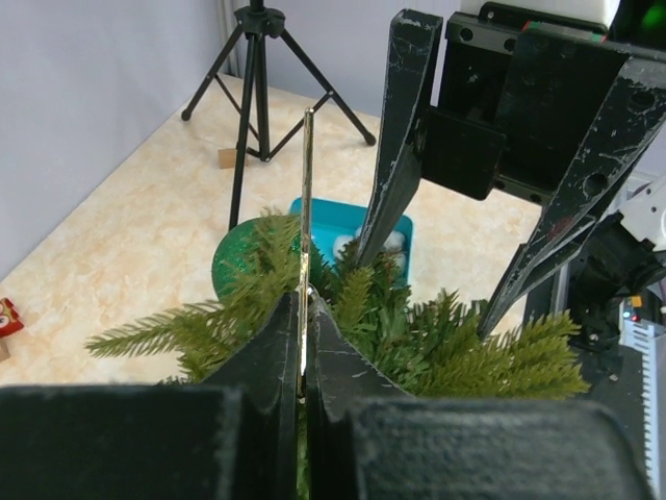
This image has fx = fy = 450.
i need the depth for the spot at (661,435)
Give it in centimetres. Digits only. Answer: 56.1
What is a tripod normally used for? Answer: It holds a camera, light or other equipment steady.
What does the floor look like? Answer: Pale beige, marble-like
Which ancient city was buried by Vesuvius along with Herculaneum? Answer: Pompeii
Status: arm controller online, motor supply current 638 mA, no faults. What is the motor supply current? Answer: 638 mA
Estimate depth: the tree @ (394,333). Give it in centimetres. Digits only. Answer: 27.8
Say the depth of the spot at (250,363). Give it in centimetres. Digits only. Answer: 8.8
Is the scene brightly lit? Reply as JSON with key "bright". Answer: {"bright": true}
